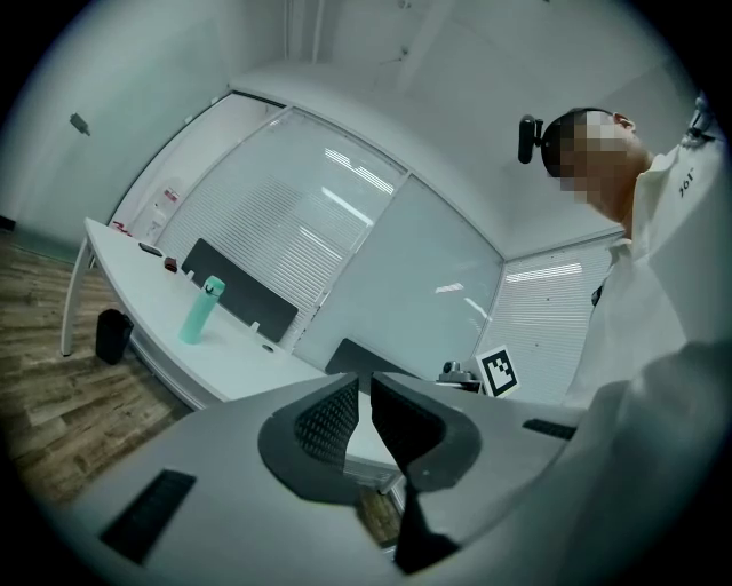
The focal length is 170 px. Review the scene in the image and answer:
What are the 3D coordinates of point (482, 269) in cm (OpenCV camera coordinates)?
(108.6, -19.0, 142.3)

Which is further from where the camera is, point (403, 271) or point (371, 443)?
point (403, 271)

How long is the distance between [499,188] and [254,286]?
103.90 inches

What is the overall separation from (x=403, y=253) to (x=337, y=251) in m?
0.465

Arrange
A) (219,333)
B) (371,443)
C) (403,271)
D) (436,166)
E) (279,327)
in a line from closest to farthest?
(371,443), (219,333), (279,327), (403,271), (436,166)

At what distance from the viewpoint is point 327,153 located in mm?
1146

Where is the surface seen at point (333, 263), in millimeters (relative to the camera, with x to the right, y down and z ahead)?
(-202, -167, 1085)

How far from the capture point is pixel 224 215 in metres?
0.919

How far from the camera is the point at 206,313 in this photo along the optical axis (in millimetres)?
427

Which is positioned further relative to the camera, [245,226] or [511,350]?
[511,350]

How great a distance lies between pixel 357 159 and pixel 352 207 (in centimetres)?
47.7

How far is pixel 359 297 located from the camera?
110.7 centimetres

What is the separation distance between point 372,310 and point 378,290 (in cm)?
14.2

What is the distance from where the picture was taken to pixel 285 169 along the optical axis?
105.1 centimetres

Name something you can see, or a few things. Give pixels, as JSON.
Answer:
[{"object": "bottle", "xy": [200, 310]}]

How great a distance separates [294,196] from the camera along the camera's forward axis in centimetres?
105.6

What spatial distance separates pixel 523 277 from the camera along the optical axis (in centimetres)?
127.6

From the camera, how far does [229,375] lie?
0.425 meters
